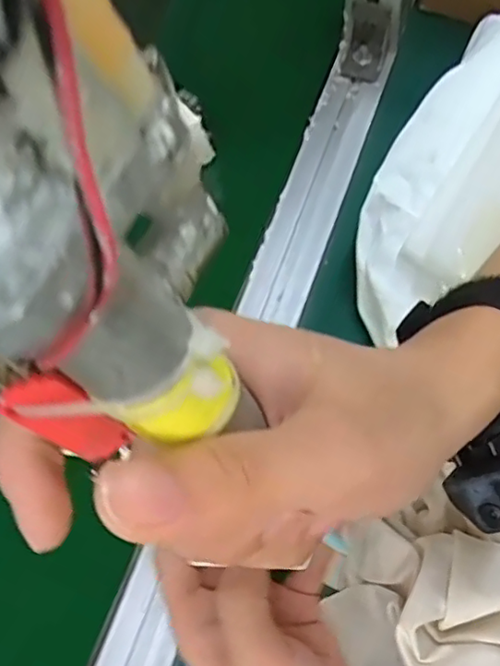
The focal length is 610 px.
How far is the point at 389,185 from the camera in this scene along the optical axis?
37.5 centimetres

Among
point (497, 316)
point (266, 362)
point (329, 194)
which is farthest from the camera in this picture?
point (329, 194)

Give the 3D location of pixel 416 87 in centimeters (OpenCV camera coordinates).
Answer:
(13.3, -18.3, 50.0)

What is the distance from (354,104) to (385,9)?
0.197ft

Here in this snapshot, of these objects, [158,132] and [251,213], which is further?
[251,213]

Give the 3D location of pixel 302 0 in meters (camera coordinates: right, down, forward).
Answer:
(0.059, -0.317, 0.673)

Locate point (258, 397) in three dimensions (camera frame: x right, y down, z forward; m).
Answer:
(0.003, 0.017, 0.155)

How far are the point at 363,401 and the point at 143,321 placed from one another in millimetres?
67

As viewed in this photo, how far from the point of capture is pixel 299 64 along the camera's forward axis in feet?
2.390

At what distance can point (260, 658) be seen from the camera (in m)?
0.219

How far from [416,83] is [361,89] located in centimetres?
5.7

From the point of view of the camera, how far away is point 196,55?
0.774 meters

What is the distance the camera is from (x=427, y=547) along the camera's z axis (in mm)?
279

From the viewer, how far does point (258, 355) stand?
15.7 centimetres

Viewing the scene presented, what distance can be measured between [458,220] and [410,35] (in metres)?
0.214

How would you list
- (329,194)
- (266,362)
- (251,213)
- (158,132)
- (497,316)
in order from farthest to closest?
1. (251,213)
2. (329,194)
3. (497,316)
4. (266,362)
5. (158,132)

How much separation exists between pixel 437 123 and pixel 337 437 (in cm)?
30.0

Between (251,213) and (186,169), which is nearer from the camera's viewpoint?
(186,169)

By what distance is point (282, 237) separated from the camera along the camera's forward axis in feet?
1.387

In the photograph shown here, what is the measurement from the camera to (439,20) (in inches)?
19.49

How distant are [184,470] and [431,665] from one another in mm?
193

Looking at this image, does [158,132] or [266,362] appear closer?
[158,132]

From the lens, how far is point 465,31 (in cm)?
49.0
